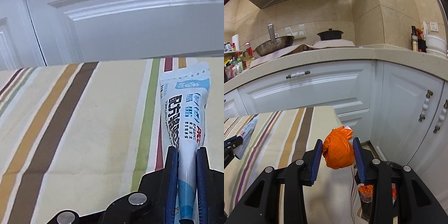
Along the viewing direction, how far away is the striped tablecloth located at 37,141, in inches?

Depth: 11.1 inches.

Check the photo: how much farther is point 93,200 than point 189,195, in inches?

4.0 inches, approximately.

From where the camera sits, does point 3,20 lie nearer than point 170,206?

No

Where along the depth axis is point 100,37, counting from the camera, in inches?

18.7 inches or so.

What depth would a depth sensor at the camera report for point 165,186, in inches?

Close to 3.5 inches.

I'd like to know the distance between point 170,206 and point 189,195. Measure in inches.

Estimated: 0.9 inches.

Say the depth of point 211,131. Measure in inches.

Maybe 8.8 inches.

